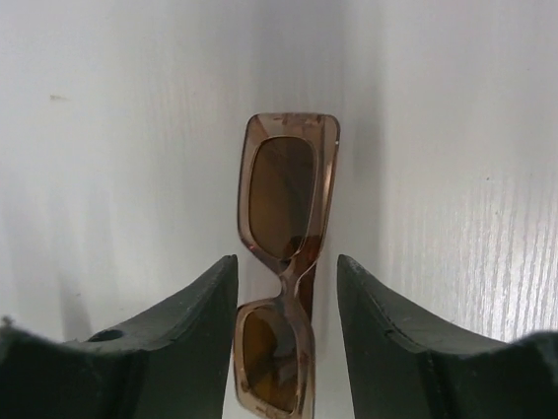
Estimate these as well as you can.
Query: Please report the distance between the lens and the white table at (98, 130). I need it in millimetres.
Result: roughly 213 millimeters
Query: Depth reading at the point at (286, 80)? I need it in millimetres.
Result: roughly 179 millimeters
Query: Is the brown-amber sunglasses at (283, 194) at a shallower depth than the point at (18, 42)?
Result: yes
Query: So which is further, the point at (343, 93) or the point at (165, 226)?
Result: the point at (165, 226)
